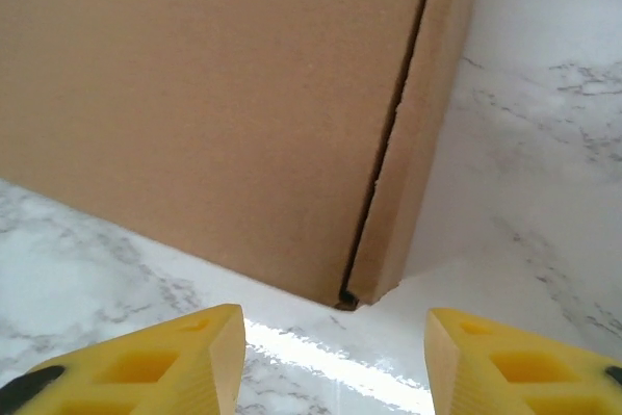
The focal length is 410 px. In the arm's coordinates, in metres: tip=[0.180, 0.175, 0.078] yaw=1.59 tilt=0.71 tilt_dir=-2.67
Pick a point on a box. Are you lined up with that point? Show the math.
Box: at (225, 84)
Going straight down, the gripper lands at: (355, 317)
Offset right in the picture: about -0.039 m
Offset up in the picture: about 0.067 m
Picture right, in the arm's axes = (cos(yaw), sin(yaw)) = (cos(1.59), sin(1.59)) = (-0.019, 1.000)
Picture up, in the arm's axes = (-sin(yaw), cos(yaw)) = (-1.000, -0.019)
Move = offset right * picture right + offset up * picture up = -0.039 * (-0.019, 1.000) + 0.067 * (-1.000, -0.019) = (-0.066, -0.040) m
New position = tip + move = (0.180, 0.175) + (-0.066, -0.040) = (0.114, 0.135) m
Length of the move = sqrt((-0.066)^2 + (-0.040)^2) = 0.077 m
Lined up (within 0.02 m)? 0.077 >= 0.02, so no
